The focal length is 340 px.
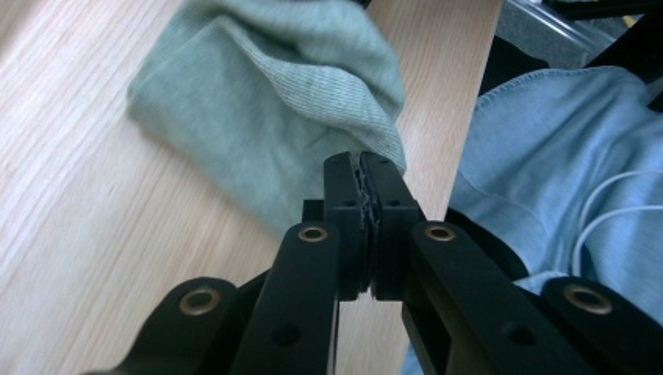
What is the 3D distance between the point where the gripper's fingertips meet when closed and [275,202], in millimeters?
28

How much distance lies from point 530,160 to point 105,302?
27.0cm

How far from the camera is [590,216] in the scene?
213 mm

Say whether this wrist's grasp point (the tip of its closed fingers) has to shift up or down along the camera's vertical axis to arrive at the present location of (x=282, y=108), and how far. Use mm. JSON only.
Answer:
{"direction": "up", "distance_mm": 24}

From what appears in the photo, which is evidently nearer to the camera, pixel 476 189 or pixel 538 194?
pixel 538 194

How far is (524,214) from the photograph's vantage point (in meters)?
0.22

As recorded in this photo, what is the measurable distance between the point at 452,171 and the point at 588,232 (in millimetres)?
123

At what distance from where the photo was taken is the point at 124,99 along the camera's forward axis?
0.12m

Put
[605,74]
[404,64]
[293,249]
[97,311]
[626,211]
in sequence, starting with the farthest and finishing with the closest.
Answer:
1. [605,74]
2. [626,211]
3. [404,64]
4. [97,311]
5. [293,249]

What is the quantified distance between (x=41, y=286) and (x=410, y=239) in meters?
0.12

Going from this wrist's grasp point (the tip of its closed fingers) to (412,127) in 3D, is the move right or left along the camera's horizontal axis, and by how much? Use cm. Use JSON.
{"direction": "right", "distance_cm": 3.1}

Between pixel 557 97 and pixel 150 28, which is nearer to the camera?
pixel 150 28

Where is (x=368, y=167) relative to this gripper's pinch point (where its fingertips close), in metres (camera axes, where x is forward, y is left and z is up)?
(-0.004, -0.006, 0.001)

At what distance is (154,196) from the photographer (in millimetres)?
121

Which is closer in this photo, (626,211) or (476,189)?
(626,211)

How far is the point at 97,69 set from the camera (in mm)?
123

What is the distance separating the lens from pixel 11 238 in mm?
109

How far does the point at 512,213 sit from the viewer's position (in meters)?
0.23

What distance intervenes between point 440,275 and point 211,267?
0.290ft

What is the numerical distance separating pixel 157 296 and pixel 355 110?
0.302 feet

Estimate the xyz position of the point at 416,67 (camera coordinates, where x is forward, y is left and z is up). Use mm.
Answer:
(157, -39, 56)

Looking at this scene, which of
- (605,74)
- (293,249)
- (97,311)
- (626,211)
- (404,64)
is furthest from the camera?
(605,74)

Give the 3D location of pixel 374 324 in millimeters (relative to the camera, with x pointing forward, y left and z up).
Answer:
(134, -17, -54)

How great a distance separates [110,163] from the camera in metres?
0.12

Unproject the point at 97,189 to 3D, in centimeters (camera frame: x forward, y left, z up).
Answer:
(11.7, 8.1, -0.1)

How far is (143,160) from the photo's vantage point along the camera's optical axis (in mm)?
122

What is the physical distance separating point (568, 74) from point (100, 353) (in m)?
0.35
